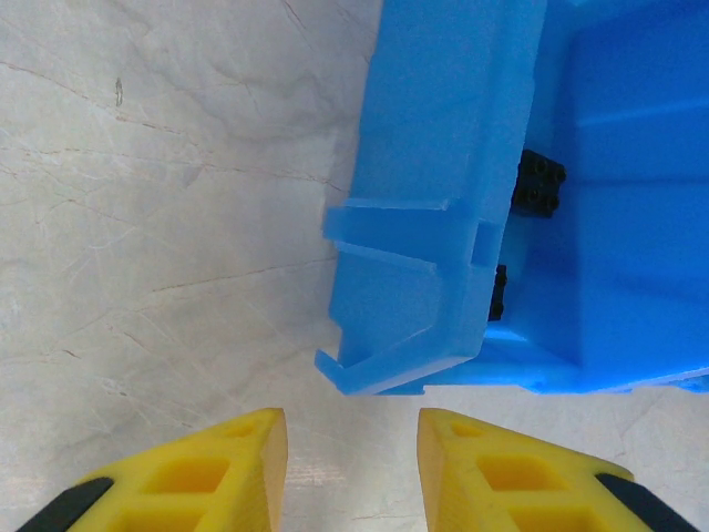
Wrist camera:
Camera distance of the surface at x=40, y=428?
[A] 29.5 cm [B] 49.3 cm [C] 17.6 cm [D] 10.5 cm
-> C
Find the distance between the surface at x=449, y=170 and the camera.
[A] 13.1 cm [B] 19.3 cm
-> A
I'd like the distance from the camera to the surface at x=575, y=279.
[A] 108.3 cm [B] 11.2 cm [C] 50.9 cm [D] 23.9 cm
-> D
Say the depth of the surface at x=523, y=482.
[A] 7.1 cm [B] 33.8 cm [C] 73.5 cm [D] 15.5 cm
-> A
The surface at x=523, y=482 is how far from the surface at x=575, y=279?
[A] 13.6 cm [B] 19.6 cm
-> B
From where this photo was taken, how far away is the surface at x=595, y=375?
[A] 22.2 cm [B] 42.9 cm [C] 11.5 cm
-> A
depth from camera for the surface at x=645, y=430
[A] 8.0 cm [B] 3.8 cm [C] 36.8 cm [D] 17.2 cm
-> C
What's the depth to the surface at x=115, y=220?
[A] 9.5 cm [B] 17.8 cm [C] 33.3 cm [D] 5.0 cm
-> B
